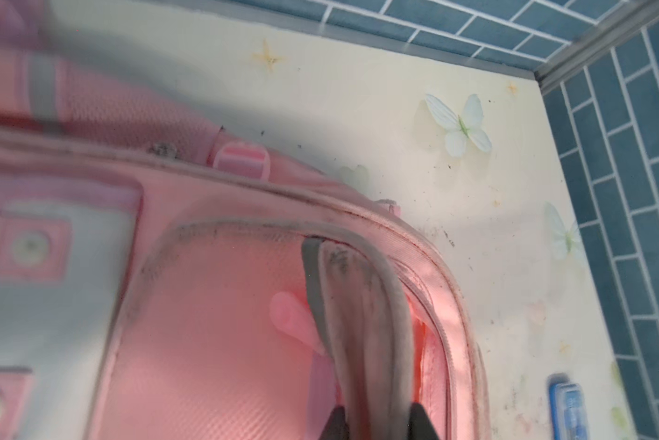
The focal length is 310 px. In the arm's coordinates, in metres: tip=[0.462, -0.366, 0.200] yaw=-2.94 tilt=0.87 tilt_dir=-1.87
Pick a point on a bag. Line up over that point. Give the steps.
Bag: at (182, 295)
Where the gripper would land: (371, 418)
Offset right in the picture: about -0.054 m
Offset up in the picture: about 0.040 m
Picture right, in the arm's axes = (cos(yaw), sin(yaw)) = (cos(-2.94), sin(-2.94)) = (-0.980, -0.200)
Picture up, in the arm's axes = (-sin(yaw), cos(yaw)) = (0.200, -0.980)
Move = offset right * picture right + offset up * picture up = -0.054 * (-0.980, -0.200) + 0.040 * (0.200, -0.980) = (0.061, -0.028) m
Target = tip + move = (0.462, -0.366) + (0.061, -0.028) = (0.523, -0.394) m
Length of the move = sqrt(0.061^2 + (-0.028)^2) = 0.067 m
Lined up to begin with (within 0.02 m)? 0.067 >= 0.02, so no
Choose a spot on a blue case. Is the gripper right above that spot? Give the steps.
Blue case: at (565, 393)
Where the gripper would land: (371, 418)
Offset right in the picture: about 0.376 m
Offset up in the picture: about -0.050 m (measured parallel to the ground, though from here the point appears above the landing spot)
Picture right, in the arm's axes = (cos(yaw), sin(yaw)) = (cos(-2.94), sin(-2.94)) = (-0.980, -0.200)
Picture up, in the arm's axes = (-sin(yaw), cos(yaw)) = (0.200, -0.980)
Move = offset right * picture right + offset up * picture up = 0.376 * (-0.980, -0.200) + (-0.050) * (0.200, -0.980) = (-0.378, -0.026) m
Target = tip + move = (0.462, -0.366) + (-0.378, -0.026) = (0.084, -0.392) m
Length of the move = sqrt((-0.378)^2 + (-0.026)^2) = 0.379 m
Lined up (within 0.02 m)? 0.379 >= 0.02, so no
